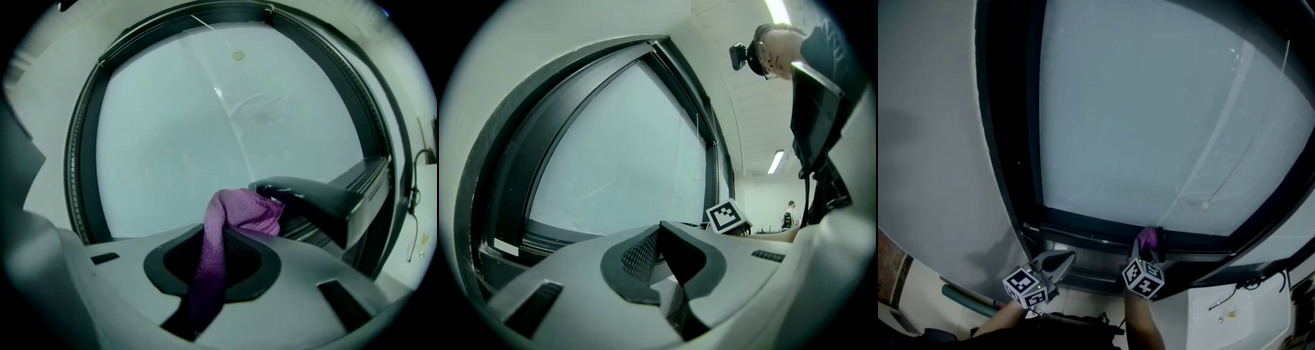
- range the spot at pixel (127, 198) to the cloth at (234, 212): 24.3 cm
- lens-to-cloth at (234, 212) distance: 10.1 cm
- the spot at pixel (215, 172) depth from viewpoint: 17.2 cm
